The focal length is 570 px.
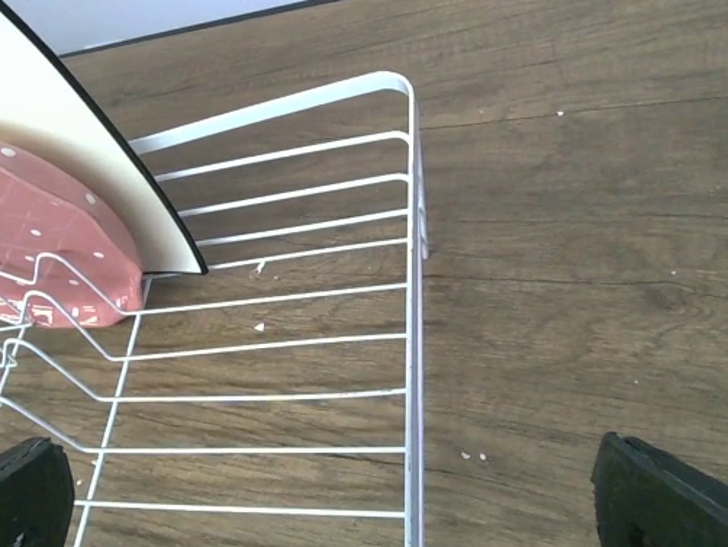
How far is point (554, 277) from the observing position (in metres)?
0.318

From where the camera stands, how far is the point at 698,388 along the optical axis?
0.885 ft

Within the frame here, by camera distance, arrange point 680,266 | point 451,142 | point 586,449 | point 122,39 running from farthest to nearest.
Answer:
point 122,39
point 451,142
point 680,266
point 586,449

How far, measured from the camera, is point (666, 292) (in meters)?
0.295

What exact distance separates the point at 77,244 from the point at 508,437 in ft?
0.865

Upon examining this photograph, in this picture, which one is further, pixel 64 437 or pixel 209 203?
pixel 209 203

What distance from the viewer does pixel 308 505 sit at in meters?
0.298

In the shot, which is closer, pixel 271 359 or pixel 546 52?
pixel 271 359

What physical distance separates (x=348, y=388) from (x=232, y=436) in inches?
2.99

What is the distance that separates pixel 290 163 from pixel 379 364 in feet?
0.604

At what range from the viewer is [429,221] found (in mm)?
363

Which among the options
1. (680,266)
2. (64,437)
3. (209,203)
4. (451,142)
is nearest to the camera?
(680,266)

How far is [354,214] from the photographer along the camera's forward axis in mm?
385

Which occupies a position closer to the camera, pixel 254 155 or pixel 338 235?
pixel 338 235

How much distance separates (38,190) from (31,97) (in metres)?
0.049

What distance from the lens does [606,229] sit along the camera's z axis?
32.3 centimetres

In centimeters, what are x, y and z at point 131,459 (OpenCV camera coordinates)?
(-14.6, 11.7, 34.5)

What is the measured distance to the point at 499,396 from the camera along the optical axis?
11.64 inches

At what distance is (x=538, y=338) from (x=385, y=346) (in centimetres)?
8.4

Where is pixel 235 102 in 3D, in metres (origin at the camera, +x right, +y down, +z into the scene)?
(-0.114, -0.151, 0.492)

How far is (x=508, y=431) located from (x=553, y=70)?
0.248m

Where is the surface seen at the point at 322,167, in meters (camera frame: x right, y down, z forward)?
(-0.031, -0.078, 0.417)

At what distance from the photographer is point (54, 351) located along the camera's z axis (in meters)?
0.411
